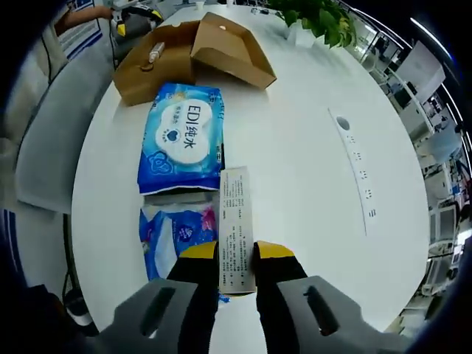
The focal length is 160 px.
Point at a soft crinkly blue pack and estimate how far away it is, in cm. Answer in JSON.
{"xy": [177, 232], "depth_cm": 13.6}
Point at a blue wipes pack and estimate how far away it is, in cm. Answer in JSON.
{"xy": [181, 140], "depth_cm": 18.5}
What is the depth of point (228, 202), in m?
0.128
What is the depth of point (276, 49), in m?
0.383
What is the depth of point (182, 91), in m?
0.213
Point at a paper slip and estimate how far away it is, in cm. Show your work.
Location: (236, 228)
Edges: (219, 232), (252, 230)
Span in the image = √((252 − 219)² + (232 − 230)²) = 33 px
Real span ≈ 2.5 cm
Depth = focal length × real span ÷ span in the image = 160 × 2.5 ÷ 33 = 12.1 cm
